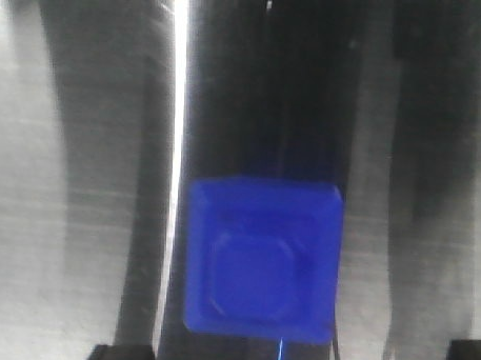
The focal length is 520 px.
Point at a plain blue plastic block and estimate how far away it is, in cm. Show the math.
Pixel: (264, 236)
Endpoints: (187, 253), (338, 264)
Size in pixels = sqrt((338 - 187)^2 + (264 - 253)^2) = 151 px
Real size: about 4.5 cm
Distance = focal length * real size / size in pixels = 520 * 4.5 / 151 = 15.5 cm
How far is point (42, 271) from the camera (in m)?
0.231
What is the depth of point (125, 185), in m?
0.224
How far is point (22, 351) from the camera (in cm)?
23.6
